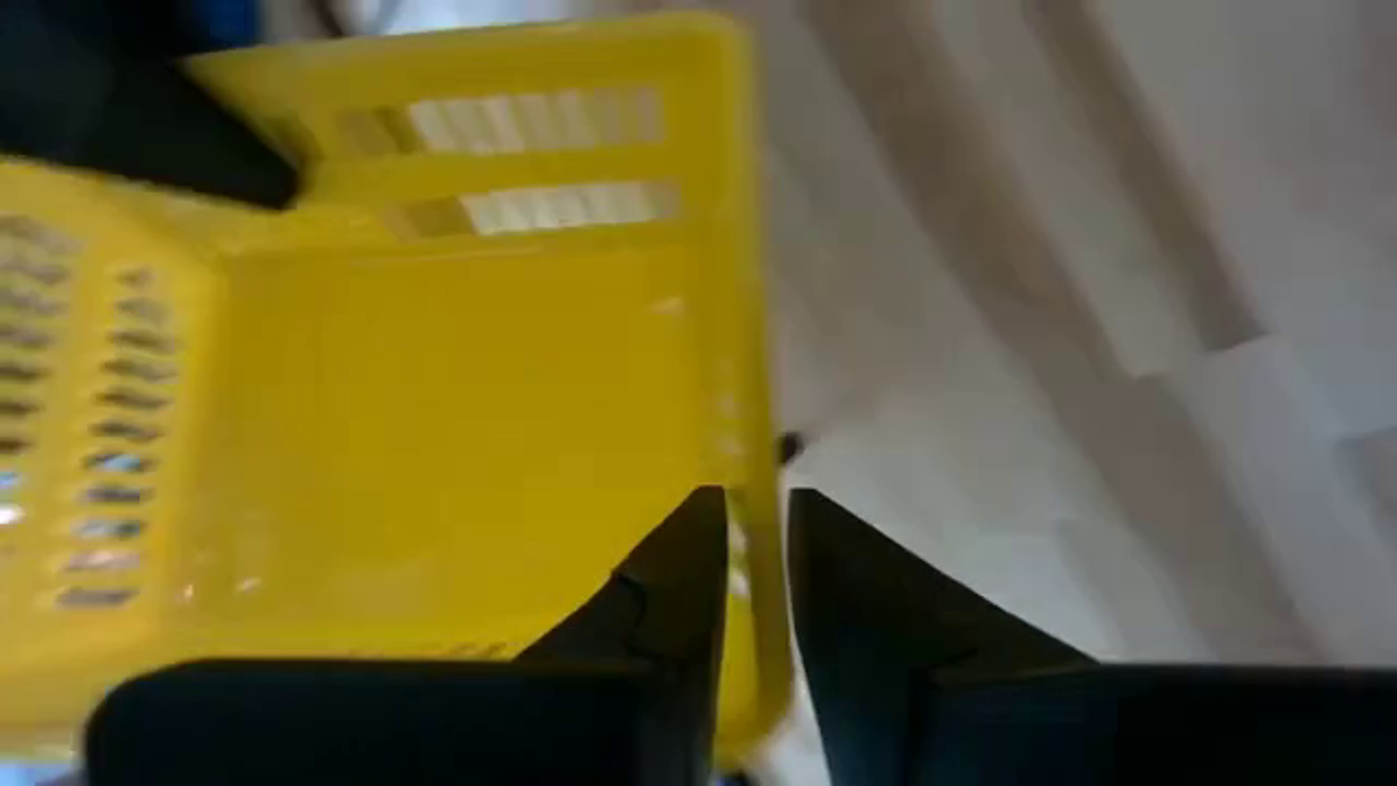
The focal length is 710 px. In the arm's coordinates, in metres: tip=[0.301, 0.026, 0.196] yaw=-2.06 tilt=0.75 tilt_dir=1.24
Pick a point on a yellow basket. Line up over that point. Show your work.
Yellow basket: at (372, 402)
Going straight down, the gripper lands at: (1139, 260)
Offset right in the image ≈ -0.116 m
Offset up in the image ≈ -0.013 m
Image right, in the arm's axes = (cos(yaw), sin(yaw)) = (cos(-2.06), sin(-2.06)) = (-0.470, -0.883)
Image up, in the arm's axes = (-sin(yaw), cos(yaw)) = (0.883, -0.470)
Move = offset right × image right + offset up × image up = -0.116 × (-0.470, -0.883) + (-0.013) × (0.883, -0.470) = (0.043, 0.109) m
Goal = tip + move = (0.301, 0.026) + (0.043, 0.109) = (0.344, 0.135) m
Length of the move = √(0.043² + 0.109²) = 0.117 m
Lined up already (within 0.02 m)? 0.117 ≥ 0.02, so no
